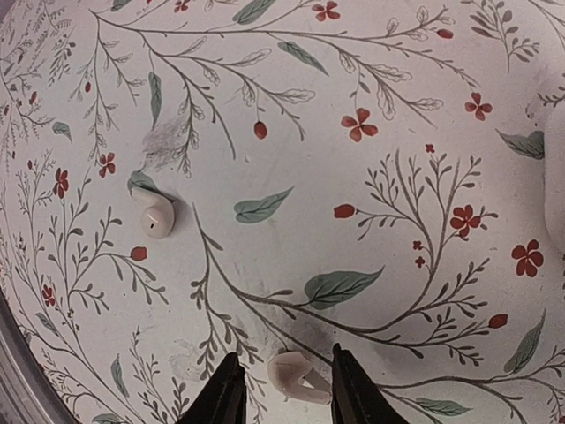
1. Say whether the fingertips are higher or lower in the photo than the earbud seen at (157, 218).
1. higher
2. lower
2.
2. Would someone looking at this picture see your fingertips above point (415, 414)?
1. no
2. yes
2.
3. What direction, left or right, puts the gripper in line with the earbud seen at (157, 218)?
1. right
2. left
2.
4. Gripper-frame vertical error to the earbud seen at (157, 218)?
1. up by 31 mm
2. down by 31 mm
1.
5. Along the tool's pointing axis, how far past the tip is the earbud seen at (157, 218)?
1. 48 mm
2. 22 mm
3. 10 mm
1.
